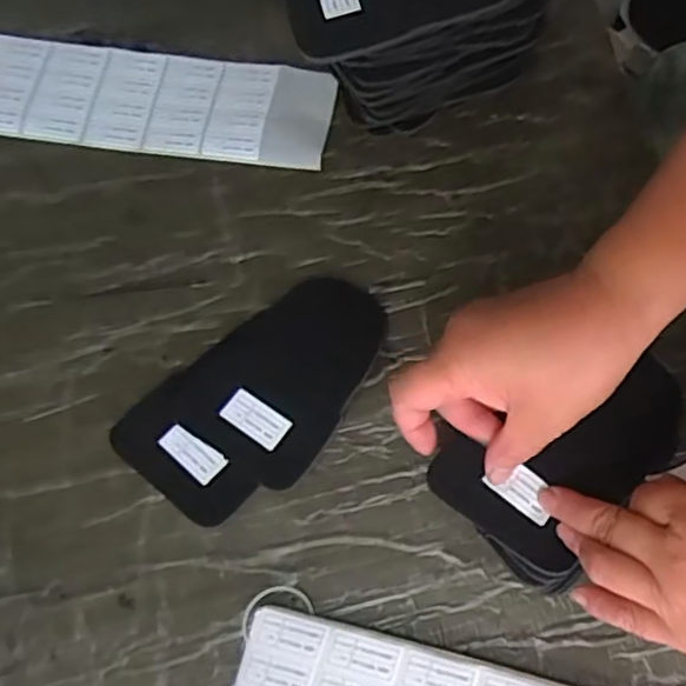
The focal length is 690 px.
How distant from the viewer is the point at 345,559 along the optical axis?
40.1cm

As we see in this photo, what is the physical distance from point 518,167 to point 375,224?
10.8 cm

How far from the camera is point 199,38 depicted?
1.868ft

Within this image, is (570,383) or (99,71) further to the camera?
(99,71)

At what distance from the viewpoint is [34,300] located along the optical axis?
1.628 feet

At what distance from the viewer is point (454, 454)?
1.185 ft

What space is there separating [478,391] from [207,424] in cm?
19.2

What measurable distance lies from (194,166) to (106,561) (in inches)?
10.57

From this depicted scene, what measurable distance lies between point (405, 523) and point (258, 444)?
3.96 inches

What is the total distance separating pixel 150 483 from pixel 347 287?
17.1cm

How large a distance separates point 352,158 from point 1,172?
0.24 meters

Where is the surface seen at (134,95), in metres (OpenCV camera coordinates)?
(-0.140, -0.173, 0.551)

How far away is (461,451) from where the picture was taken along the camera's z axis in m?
0.36

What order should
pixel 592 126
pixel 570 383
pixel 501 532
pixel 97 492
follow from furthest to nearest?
pixel 592 126 > pixel 97 492 > pixel 501 532 > pixel 570 383

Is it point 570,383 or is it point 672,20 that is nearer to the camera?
point 570,383

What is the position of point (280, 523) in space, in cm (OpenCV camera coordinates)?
(-3.4, 10.8, 41.5)

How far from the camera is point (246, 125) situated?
526 mm

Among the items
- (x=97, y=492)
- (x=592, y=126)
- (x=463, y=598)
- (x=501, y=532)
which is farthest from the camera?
(x=592, y=126)

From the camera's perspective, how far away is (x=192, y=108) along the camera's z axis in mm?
538

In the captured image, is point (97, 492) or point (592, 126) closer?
point (97, 492)

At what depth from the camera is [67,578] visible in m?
0.42

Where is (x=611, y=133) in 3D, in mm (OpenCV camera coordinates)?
(193, -149, 479)

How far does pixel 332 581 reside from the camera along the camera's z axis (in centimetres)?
39.7
